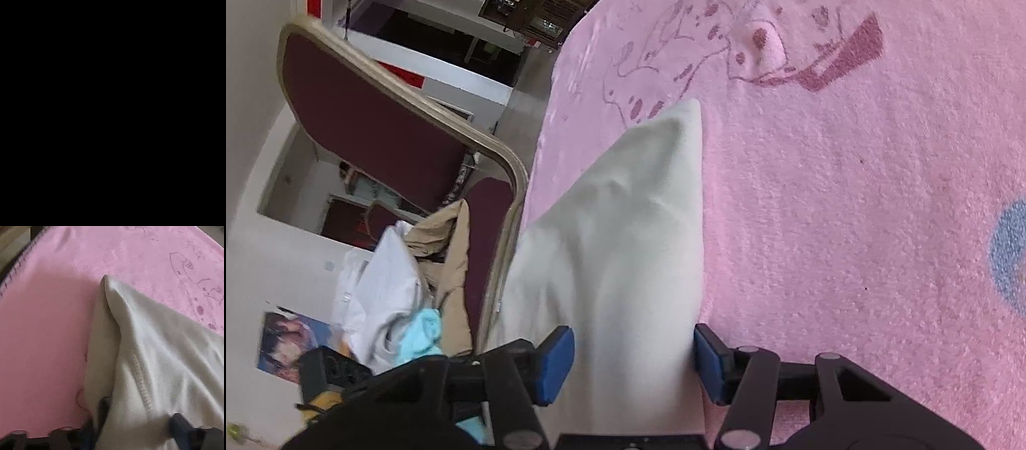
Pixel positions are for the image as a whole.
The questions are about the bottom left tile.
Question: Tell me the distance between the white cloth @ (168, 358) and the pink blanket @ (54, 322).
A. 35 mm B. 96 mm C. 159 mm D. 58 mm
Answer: B. 96 mm

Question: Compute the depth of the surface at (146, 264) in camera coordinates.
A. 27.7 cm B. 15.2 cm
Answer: A. 27.7 cm

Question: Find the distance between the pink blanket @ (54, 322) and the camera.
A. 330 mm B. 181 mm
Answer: B. 181 mm

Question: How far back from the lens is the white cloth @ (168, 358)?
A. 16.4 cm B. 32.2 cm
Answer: A. 16.4 cm

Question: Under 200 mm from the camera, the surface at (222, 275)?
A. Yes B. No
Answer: B. No

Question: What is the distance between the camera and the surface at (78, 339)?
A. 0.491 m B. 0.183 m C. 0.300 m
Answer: B. 0.183 m

